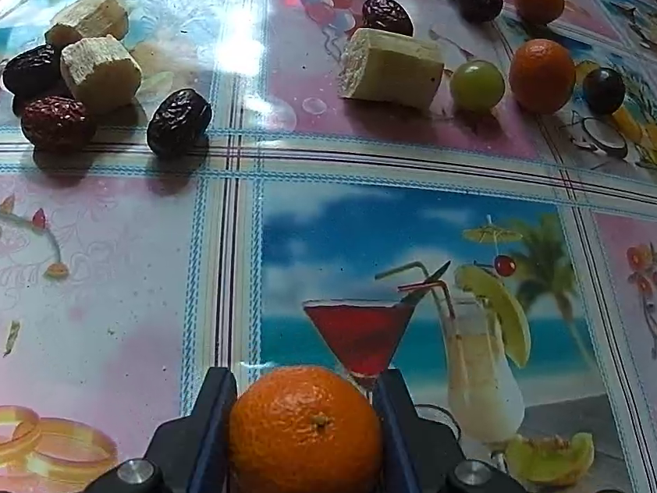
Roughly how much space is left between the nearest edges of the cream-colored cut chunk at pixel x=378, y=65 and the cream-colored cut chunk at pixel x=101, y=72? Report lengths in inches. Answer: 3.1 in
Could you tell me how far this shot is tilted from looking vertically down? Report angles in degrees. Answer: 32 degrees
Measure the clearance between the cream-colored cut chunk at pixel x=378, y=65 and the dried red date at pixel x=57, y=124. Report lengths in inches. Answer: 3.8 in
